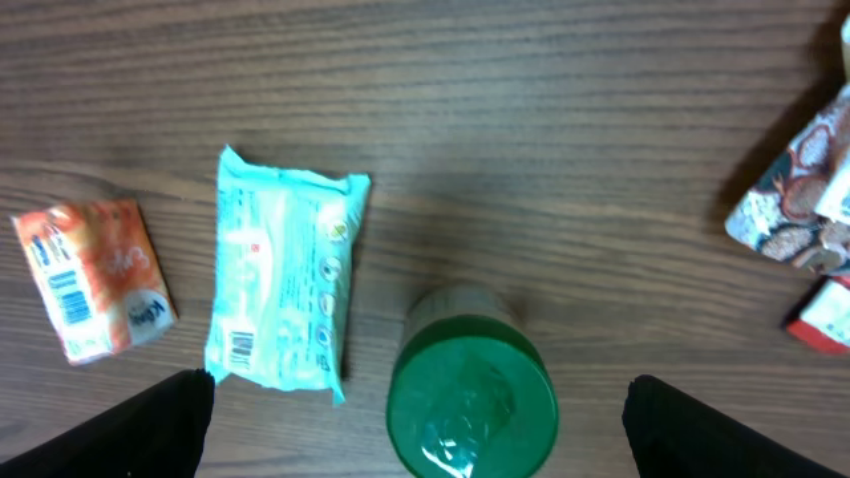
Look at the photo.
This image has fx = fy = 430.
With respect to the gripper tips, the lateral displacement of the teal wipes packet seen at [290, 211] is 0.066 meters to the left.
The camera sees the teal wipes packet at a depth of 0.213 meters.
